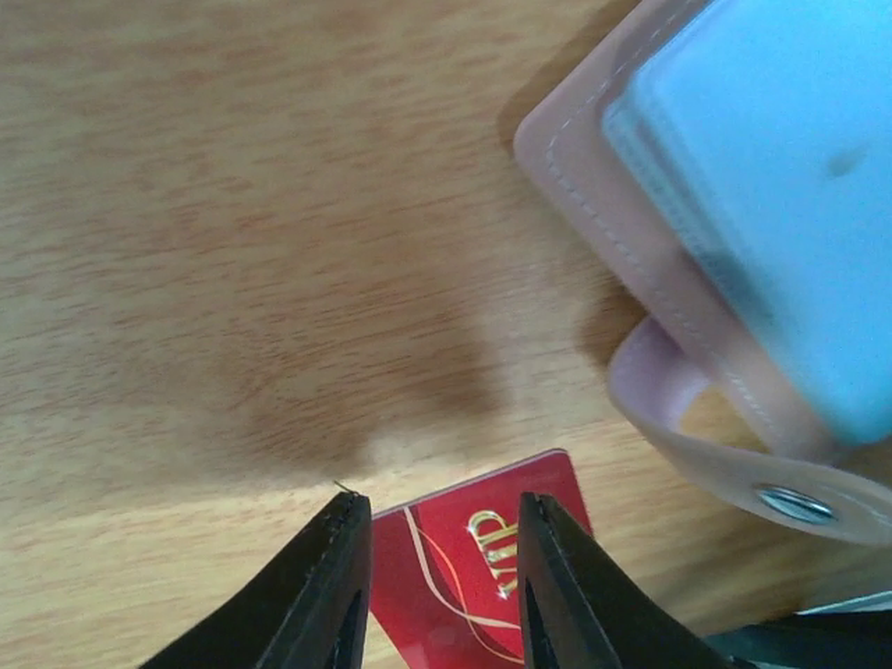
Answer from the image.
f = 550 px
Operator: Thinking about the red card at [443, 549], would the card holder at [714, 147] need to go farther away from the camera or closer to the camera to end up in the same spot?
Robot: Farther
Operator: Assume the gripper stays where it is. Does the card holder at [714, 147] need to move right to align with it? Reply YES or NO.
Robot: NO
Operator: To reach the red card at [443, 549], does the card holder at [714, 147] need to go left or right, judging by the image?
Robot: Left
